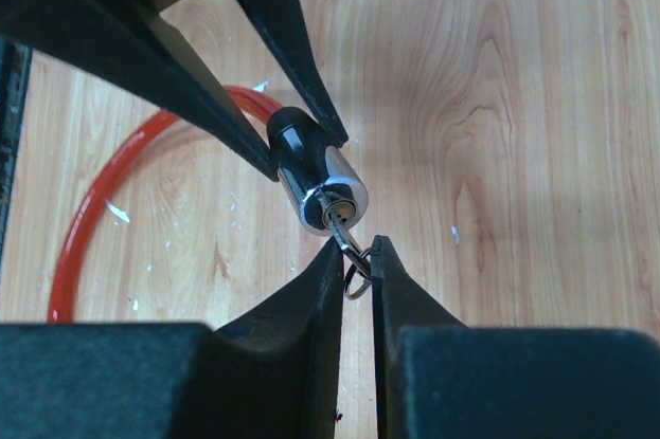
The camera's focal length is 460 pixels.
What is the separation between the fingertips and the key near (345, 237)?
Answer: Distance from the claw tips to the key near (345, 237) is estimated at 1.1 cm.
